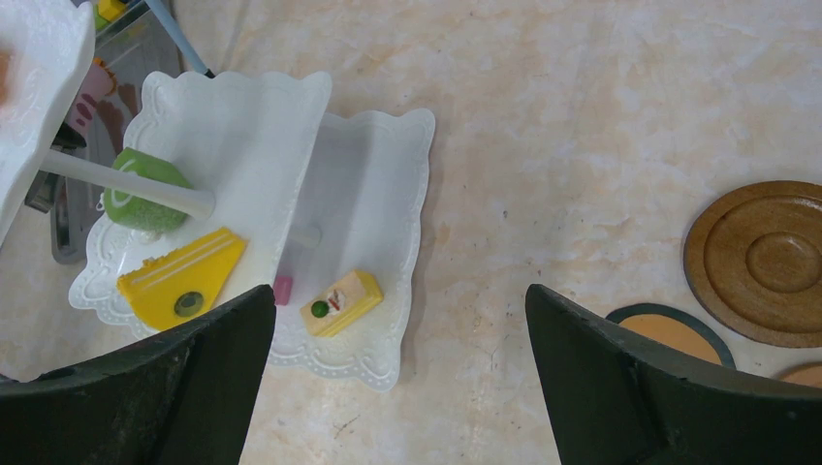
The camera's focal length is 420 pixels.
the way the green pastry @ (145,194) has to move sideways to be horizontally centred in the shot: right.
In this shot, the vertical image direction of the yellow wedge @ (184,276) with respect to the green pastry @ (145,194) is down.
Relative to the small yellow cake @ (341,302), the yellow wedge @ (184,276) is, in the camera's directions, 8 cm to the left, 3 cm up and 9 cm back.
